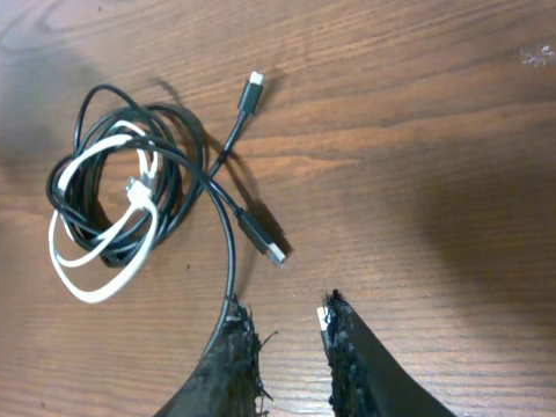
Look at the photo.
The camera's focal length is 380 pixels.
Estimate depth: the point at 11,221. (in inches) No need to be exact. 14 in
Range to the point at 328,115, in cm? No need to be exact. 25 cm
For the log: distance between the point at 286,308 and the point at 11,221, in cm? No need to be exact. 30 cm
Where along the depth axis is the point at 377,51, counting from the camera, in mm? 246 mm
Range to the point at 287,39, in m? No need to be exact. 0.28 m
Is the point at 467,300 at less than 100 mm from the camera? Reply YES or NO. NO
